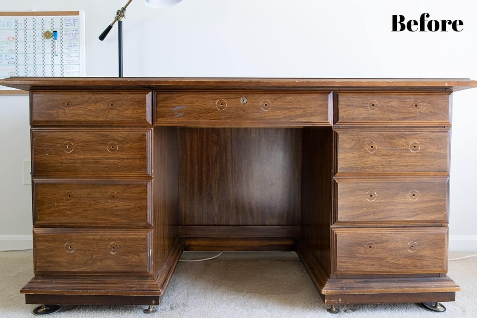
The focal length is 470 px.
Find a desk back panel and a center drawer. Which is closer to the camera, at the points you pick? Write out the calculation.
Desk back panel: pixel (239, 176), depth ≈ 199.2 cm
Center drawer: pixel (243, 108), depth ≈ 152.8 cm
Comparison: 152.8 < 199.2
Answer: center drawer
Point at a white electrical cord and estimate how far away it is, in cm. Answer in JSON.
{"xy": [202, 258], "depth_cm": 197.4}
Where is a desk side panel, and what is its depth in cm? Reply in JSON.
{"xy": [164, 194], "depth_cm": 169.5}
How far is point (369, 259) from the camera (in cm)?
154.9
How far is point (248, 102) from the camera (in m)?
1.53
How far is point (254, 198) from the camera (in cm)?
200.0
